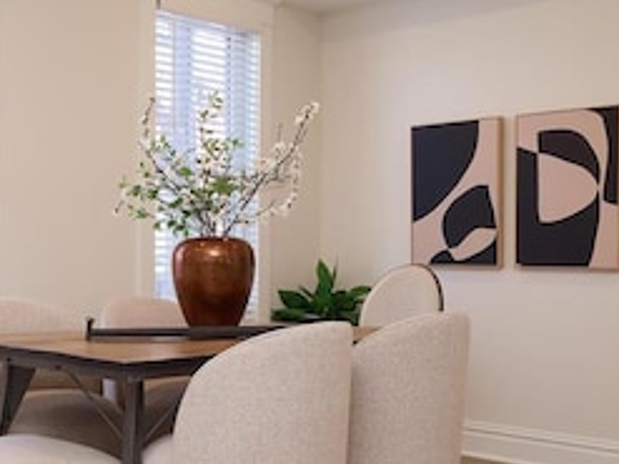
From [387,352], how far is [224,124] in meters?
2.76

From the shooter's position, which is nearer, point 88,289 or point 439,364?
point 439,364

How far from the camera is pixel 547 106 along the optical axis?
16.0 ft

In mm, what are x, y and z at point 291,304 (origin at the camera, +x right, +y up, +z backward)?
(-107, -407, -5253)

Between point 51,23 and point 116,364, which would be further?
point 51,23

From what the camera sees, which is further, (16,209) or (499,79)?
(499,79)

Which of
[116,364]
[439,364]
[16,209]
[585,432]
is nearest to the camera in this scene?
[116,364]

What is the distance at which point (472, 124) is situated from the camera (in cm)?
506

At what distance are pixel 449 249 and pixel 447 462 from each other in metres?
2.36

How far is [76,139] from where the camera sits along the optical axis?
4267mm

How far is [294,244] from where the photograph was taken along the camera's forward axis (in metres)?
5.53

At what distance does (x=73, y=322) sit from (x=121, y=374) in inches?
48.4

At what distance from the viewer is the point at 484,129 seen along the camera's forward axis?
5.01m

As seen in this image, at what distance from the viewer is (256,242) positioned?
5.33 metres

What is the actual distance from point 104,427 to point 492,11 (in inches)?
124

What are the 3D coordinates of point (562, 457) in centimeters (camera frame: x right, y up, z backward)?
(121, -110, -474)

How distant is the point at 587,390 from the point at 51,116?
9.33 feet

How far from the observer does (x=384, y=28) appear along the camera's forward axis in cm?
549

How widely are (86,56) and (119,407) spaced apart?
1955 millimetres

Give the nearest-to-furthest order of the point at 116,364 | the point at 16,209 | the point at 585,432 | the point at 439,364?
the point at 116,364
the point at 439,364
the point at 16,209
the point at 585,432

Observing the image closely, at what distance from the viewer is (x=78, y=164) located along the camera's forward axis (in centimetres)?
428

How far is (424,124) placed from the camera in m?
5.28

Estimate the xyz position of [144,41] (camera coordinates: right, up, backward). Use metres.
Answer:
(-0.81, 0.93, -4.60)
